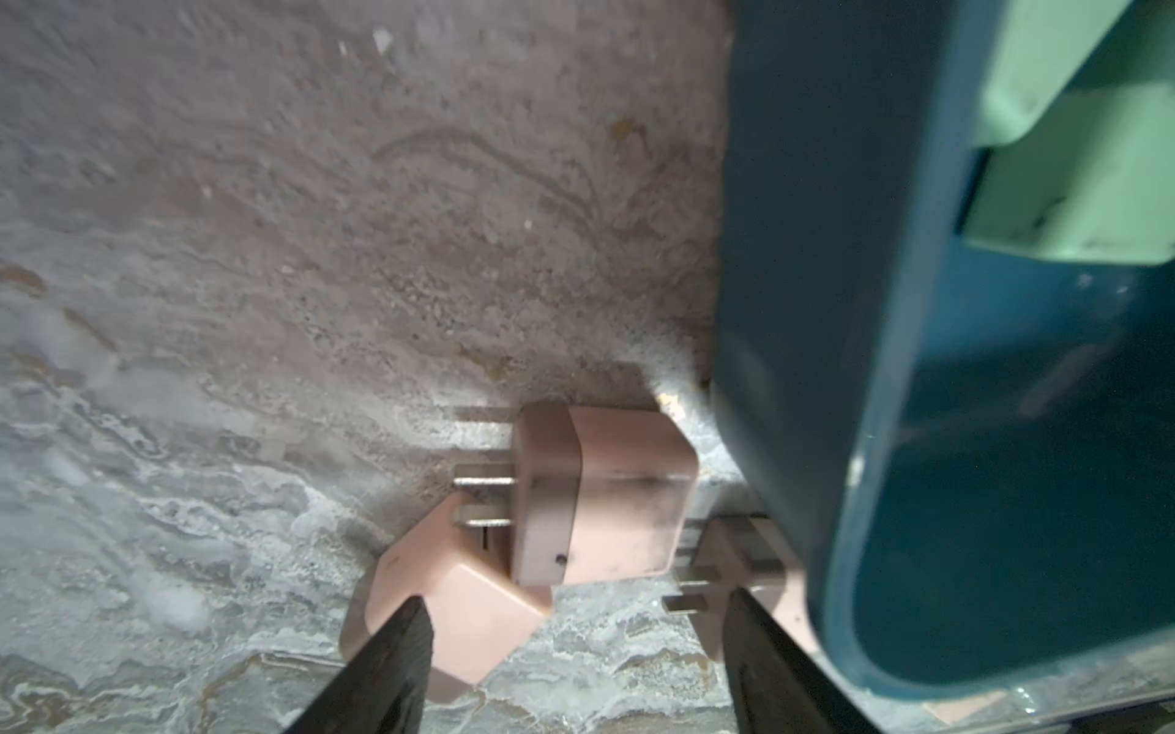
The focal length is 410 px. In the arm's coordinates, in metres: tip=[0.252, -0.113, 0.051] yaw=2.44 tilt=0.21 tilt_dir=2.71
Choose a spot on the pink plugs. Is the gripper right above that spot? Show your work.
Pink plugs: pixel (604, 496)
Going straight down, the gripper lands at: (570, 566)
Error right in the image ≈ 0.009 m
Error up in the image ≈ 0.019 m
Image right, in the arm's axes = (cos(yaw), sin(yaw)) = (cos(2.44), sin(2.44)) = (-0.764, 0.645)
Image up, in the arm's axes = (-sin(yaw), cos(yaw)) = (-0.645, -0.764)
Move = error right * image right + error up * image up = 0.009 * (-0.764, 0.645) + 0.019 * (-0.645, -0.764) = (-0.019, -0.009) m
Target = tip + move = (0.252, -0.113) + (-0.019, -0.009) = (0.233, -0.122) m
Length of the move = sqrt((-0.019)^2 + (-0.009)^2) = 0.021 m
Lined up (within 0.02 m)? 0.021 >= 0.02, so no
